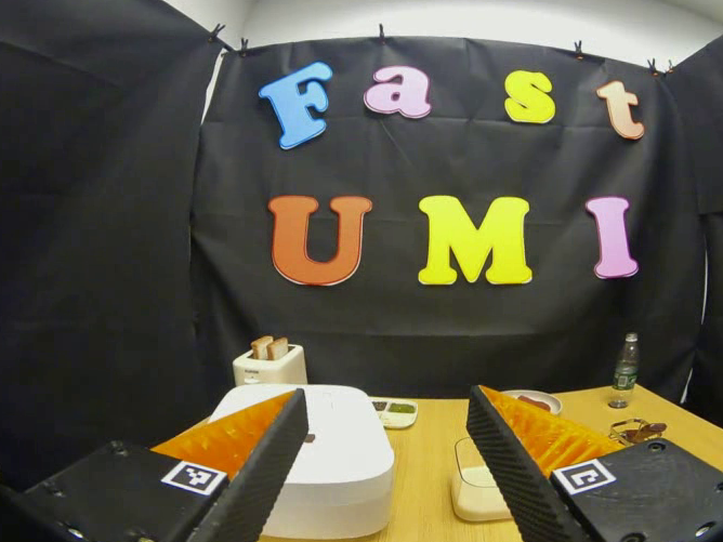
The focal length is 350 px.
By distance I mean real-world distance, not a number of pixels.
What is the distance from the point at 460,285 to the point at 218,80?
119.5 centimetres

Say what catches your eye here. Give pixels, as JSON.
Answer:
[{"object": "rigid rice cooker", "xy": [329, 471]}]

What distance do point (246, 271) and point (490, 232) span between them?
760 millimetres

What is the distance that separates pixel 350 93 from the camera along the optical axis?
1014 millimetres

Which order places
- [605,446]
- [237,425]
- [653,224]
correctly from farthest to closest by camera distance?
[653,224] > [237,425] > [605,446]

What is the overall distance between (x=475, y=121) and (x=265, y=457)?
1.148 metres

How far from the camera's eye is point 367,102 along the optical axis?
1009mm

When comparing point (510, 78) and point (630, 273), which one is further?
point (510, 78)

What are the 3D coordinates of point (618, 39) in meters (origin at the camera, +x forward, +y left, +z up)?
(0.858, -1.120, 1.166)

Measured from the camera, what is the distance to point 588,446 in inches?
3.16

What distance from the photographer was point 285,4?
4.660 feet

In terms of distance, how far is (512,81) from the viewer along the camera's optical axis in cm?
94.4

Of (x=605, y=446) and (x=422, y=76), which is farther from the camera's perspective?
(x=422, y=76)

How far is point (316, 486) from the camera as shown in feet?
0.856

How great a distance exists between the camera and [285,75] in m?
1.023

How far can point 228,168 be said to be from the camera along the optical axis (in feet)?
3.372

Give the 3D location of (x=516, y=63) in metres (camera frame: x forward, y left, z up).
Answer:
(0.932, -0.540, 0.846)

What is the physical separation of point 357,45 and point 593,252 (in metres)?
1.158
